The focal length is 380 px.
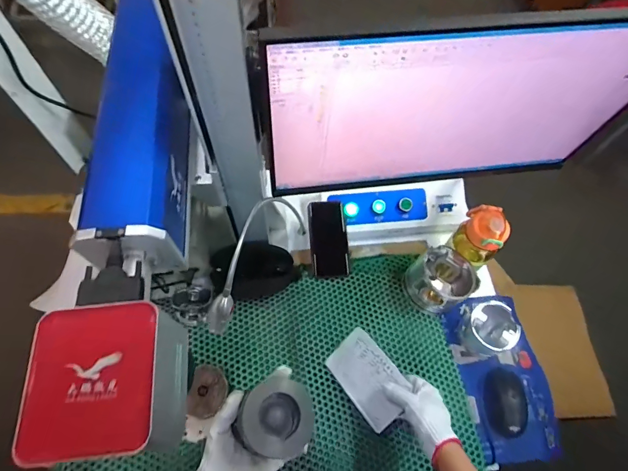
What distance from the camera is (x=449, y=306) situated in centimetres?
76.4

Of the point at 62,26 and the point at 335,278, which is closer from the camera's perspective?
the point at 62,26

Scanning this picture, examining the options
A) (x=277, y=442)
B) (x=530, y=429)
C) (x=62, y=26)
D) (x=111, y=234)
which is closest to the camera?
(x=111, y=234)

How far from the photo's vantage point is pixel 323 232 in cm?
80.7

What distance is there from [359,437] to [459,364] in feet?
0.912

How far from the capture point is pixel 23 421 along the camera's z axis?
11.18 inches

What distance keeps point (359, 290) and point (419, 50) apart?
495mm

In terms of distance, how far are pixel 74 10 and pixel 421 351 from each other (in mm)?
828

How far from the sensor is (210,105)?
1.409ft

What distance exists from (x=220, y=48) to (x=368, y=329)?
55.5 cm

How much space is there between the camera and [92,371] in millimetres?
303

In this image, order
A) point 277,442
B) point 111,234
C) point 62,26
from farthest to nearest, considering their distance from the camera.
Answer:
point 62,26 → point 277,442 → point 111,234

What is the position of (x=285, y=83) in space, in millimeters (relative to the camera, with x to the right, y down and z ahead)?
(-30, -158, 397)

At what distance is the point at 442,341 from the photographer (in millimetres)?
739

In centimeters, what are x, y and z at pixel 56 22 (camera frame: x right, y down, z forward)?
(-40.0, -33.0, 58.9)

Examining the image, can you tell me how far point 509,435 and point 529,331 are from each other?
1.785 m

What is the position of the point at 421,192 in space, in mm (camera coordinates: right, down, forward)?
(240, -97, 850)

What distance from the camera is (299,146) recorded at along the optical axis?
50.7cm

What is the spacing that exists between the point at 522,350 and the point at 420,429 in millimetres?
342

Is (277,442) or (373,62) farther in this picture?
(277,442)

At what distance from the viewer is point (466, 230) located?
2.406 feet

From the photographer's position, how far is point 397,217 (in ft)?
2.759

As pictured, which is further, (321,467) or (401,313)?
(401,313)
